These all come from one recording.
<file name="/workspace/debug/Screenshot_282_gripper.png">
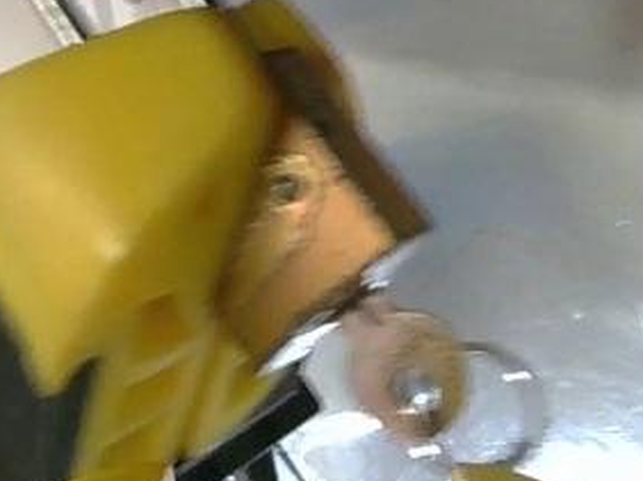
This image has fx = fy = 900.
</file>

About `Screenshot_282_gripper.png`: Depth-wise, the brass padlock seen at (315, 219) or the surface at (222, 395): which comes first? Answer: the brass padlock seen at (315, 219)
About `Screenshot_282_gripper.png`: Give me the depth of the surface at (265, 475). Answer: 40.5 cm
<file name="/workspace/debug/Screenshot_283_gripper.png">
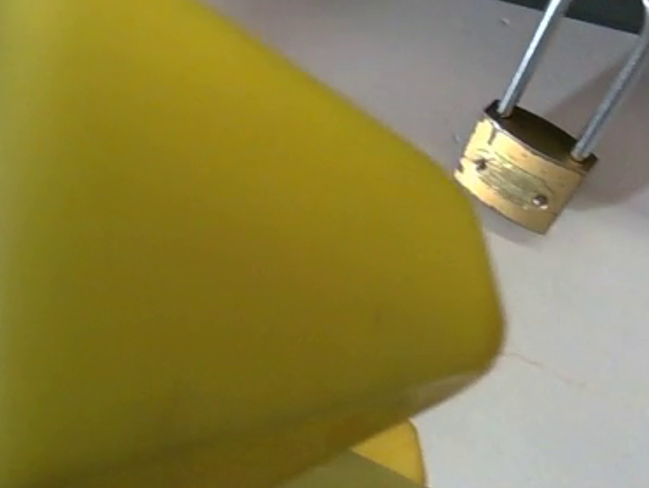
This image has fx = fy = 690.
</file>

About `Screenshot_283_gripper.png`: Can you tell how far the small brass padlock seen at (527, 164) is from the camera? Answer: 17.9 cm
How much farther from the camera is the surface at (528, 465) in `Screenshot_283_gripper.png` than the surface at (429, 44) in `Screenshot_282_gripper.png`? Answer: 4.4 cm
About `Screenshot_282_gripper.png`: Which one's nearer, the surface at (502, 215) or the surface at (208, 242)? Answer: the surface at (208, 242)
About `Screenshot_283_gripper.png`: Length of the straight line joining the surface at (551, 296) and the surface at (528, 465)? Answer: 4.7 cm
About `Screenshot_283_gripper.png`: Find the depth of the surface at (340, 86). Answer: 21.7 cm
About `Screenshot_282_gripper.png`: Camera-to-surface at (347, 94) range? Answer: 9.7 cm
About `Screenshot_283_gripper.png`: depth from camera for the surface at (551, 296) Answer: 19.9 cm
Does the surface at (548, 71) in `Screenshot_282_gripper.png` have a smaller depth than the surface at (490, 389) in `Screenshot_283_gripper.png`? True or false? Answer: true
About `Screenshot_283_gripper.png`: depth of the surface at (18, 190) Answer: 2.9 cm
